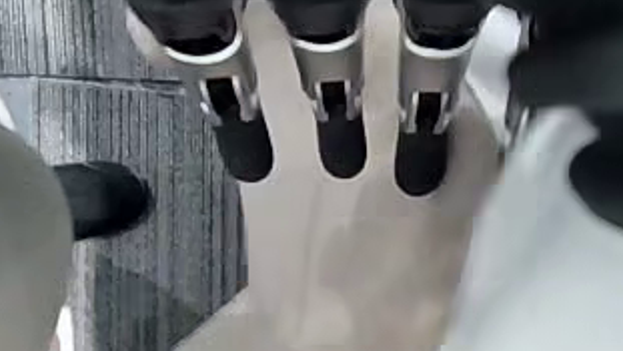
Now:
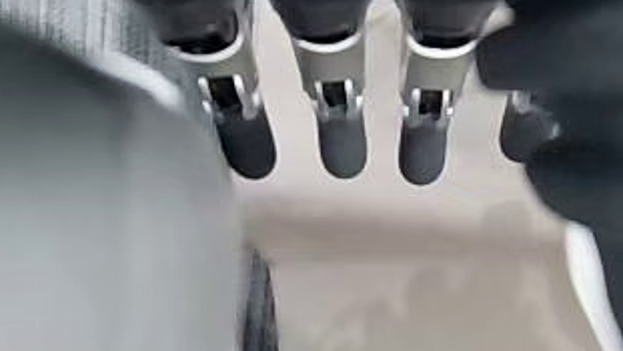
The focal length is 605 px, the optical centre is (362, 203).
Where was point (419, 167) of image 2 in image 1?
on the gripper
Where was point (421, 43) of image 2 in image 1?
on the gripper
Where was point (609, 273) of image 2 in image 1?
on the gripper
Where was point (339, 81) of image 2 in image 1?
on the gripper
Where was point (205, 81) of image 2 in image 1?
on the gripper
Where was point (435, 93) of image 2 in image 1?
on the gripper
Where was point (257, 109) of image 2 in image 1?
on the gripper
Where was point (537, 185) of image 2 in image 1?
on the gripper
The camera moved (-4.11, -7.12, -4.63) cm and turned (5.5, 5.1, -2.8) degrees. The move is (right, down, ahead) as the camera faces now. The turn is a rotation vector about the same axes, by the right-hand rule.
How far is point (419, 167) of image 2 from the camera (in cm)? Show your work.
In image 1: it moves with the camera, so can't triangulate
Depth by eye ≈ 17.6 cm
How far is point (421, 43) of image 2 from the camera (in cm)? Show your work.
In image 1: it moves with the camera, so can't triangulate
Depth by eye ≈ 13.3 cm
